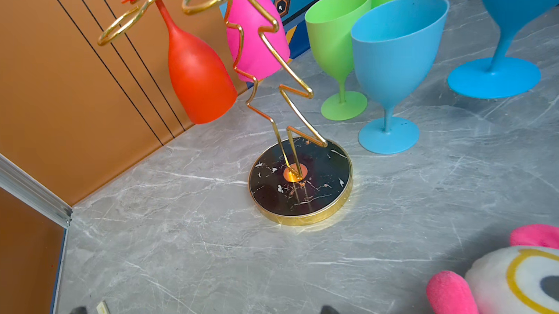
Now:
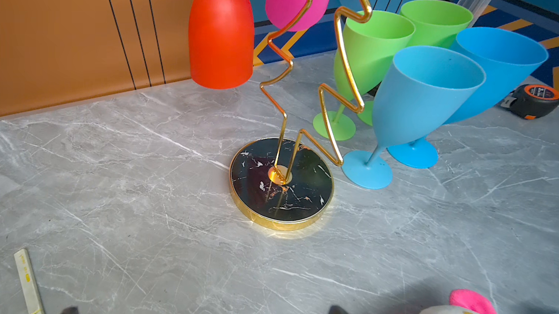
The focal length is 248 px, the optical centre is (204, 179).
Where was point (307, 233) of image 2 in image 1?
[336, 219]
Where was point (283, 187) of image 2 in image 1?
[301, 183]
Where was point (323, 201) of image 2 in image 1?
[343, 182]
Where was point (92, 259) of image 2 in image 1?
[152, 297]
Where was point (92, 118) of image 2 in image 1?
[134, 181]
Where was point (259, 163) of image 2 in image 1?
[274, 169]
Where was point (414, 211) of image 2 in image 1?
[454, 158]
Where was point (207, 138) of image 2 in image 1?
[226, 163]
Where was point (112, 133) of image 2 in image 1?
[150, 188]
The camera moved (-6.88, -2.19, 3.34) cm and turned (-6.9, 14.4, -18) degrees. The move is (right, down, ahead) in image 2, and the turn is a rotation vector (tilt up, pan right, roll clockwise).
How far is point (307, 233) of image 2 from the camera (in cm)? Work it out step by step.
Match in image 1: (336, 219)
Lens distortion: small
Without the rotation = (336, 219) rotated by (6.9, -14.4, 18) degrees = (251, 213)
Shift in x = 251 - 307 = -56 px
Pixels from centre = 251 - 204 = 47 px
Depth = (focal length * move right - pixels from centre * move ahead) / shift = (248 * (-6.88) - 47 * 3.34) / (-56) = (-1706.24 - 156.98) / (-56) = -1863.22 / (-56) = 33.3 cm
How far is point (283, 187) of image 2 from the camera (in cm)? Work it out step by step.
Match in image 1: (301, 183)
Lens distortion: small
Without the rotation = (301, 183) rotated by (6.9, -14.4, 18) degrees = (234, 173)
Shift in x = 234 - 283 = -49 px
Pixels from centre = 234 - 204 = 30 px
Depth = (focal length * move right - pixels from centre * move ahead) / shift = (248 * (-6.88) - 30 * 3.34) / (-49) = (-1706.24 - 100.2) / (-49) = -1806.44 / (-49) = 36.9 cm
